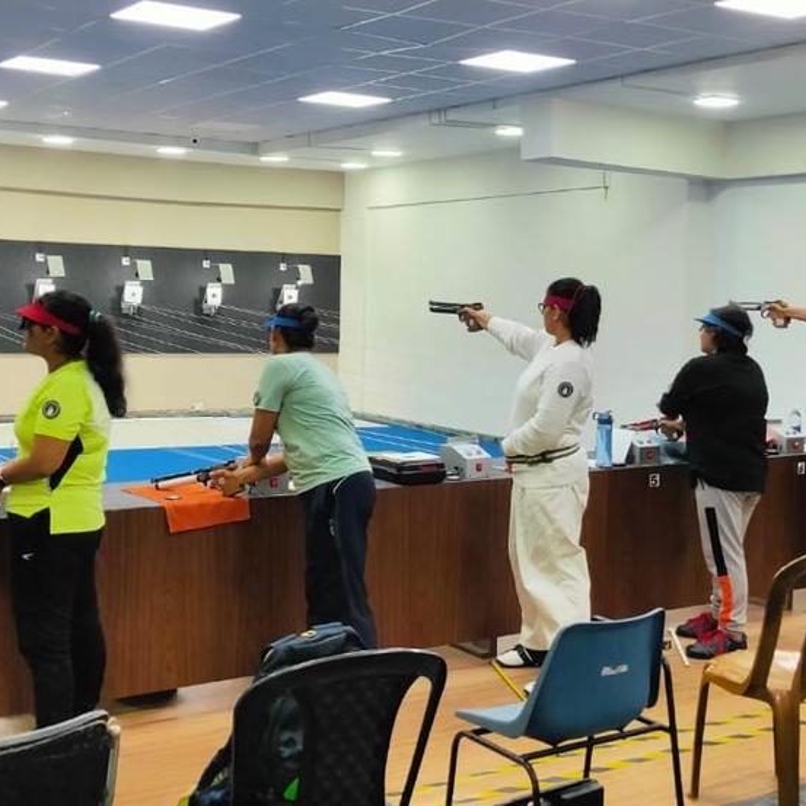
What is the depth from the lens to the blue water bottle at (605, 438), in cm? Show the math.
Edge pixels: (604, 410), (603, 467)
Actual size across the view ≈ 23.4 cm
Size in the image = √((604 - 603)² + (467 - 410)²) = 57 px
Focal length ≈ 1300 px
Depth = focal length · actual size / size in the image = 1300 · 23.4 / 57 = 533.7 cm
